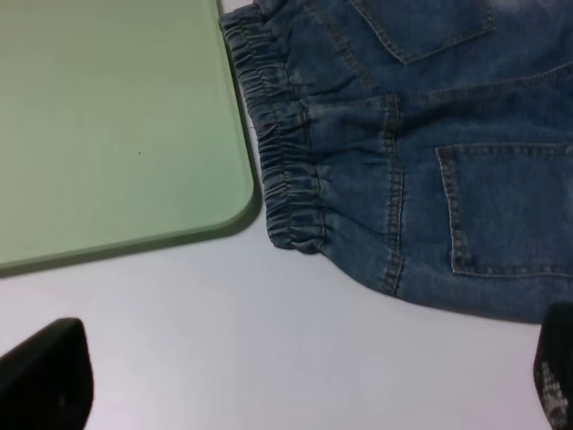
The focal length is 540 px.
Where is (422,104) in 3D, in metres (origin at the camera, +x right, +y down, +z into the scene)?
(0.106, -0.086, 0.431)

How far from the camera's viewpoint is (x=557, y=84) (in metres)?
0.45

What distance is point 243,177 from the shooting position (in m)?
0.42

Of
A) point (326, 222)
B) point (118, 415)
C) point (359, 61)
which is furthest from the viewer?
point (359, 61)

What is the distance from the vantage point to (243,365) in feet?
1.14

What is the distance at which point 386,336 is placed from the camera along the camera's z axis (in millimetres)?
358

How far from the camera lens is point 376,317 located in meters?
0.36

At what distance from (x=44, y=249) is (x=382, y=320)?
24.2 centimetres

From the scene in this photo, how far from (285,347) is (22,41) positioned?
0.37 meters

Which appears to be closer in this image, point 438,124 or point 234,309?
point 234,309

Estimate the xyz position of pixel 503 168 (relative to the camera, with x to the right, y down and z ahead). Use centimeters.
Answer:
(16.5, -3.5, 41.9)

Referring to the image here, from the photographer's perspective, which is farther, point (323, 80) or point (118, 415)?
point (323, 80)

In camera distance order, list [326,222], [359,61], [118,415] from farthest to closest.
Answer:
1. [359,61]
2. [326,222]
3. [118,415]

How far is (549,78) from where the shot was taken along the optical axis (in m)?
0.45

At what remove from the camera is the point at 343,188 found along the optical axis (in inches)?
16.12

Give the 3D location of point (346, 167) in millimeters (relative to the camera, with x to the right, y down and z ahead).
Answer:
(45, -35, 415)

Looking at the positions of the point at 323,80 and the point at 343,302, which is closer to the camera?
the point at 343,302

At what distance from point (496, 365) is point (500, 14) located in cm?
31.5

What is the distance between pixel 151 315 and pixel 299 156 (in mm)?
159

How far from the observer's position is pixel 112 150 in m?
0.43

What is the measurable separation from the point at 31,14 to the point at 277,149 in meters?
0.29

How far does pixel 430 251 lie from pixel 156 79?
27.2cm

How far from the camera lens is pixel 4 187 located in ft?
1.37
